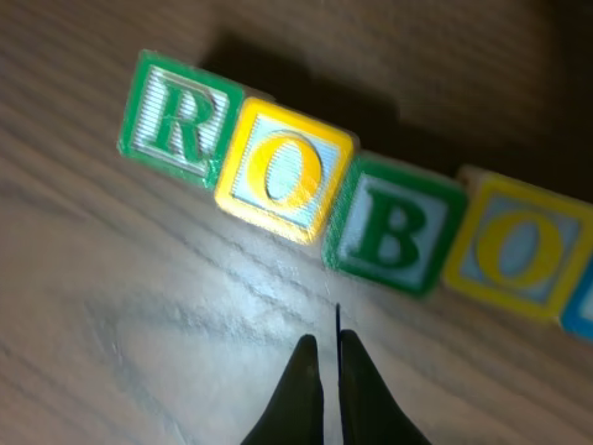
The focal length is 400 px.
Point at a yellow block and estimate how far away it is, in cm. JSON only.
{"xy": [531, 233], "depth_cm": 9.4}
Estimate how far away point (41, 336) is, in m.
0.163
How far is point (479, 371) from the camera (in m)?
0.134
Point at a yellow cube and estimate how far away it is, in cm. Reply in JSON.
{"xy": [289, 153], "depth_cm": 10.1}
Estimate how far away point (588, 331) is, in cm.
9.6
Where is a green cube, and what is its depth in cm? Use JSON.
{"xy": [402, 204], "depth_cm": 9.8}
